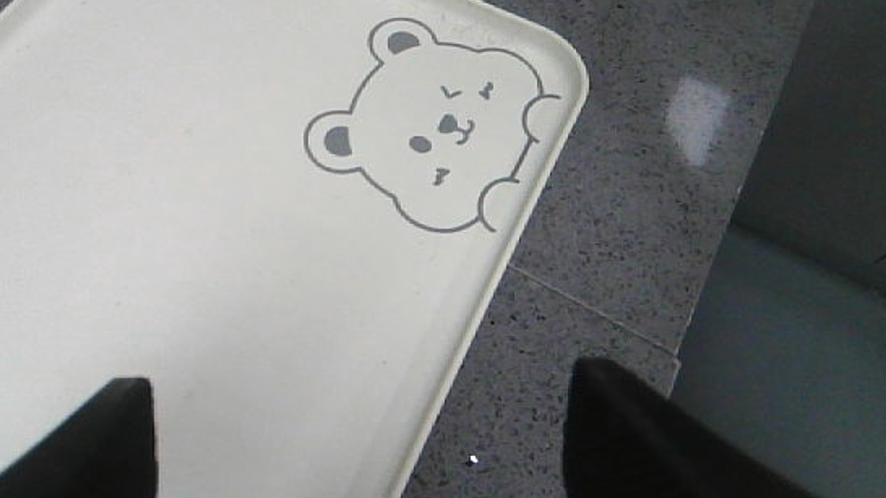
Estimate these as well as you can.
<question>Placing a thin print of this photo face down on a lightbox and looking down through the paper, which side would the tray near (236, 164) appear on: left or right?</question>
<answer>right</answer>
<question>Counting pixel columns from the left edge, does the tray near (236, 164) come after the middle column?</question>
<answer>no</answer>
